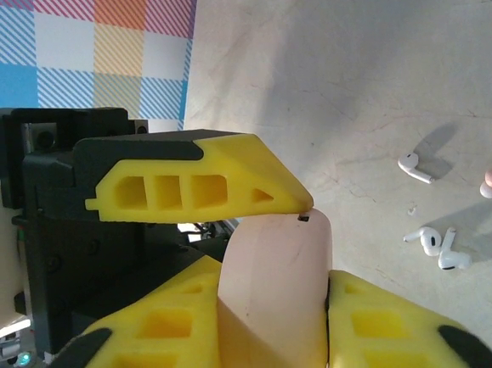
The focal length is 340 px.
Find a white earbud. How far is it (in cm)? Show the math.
Position in the image: (409, 160)
Opposite edges: (404, 155), (422, 180)
Apparent span = sqrt((422 - 404)**2 + (180 - 155)**2) = 31 px
Actual span ~ 2.6 cm
Distance = focal length * actual span / apparent span = 340 * 2.6 / 31 = 28.5 cm
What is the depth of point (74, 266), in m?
0.12
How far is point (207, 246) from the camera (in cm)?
51.3
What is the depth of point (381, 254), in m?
0.32
